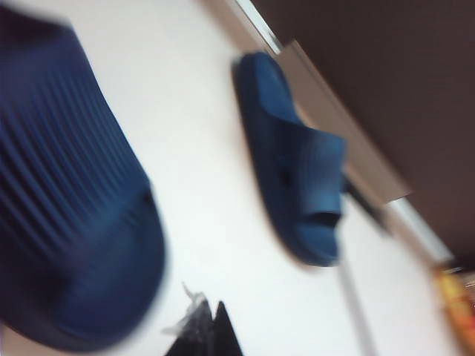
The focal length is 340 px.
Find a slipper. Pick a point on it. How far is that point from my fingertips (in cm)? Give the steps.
Where the fingertips would meet: at (210, 313), depth ≈ 9.5 cm
Slipper: at (297, 159), depth ≈ 36.5 cm
Forward = object depth - fingertip depth = 36.5 - 9.5 = 27.0 cm
Right of the fingertips ≈ 6.8 cm
Down from the fingertips ≈ -5.9 cm
Total distance = √(forward² + right² + down²) = √(27.0² + 6.8² + (-5.9)²) = 28.5 cm
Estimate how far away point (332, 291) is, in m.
0.409
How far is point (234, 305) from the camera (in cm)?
28.0
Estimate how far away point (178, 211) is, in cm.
27.7
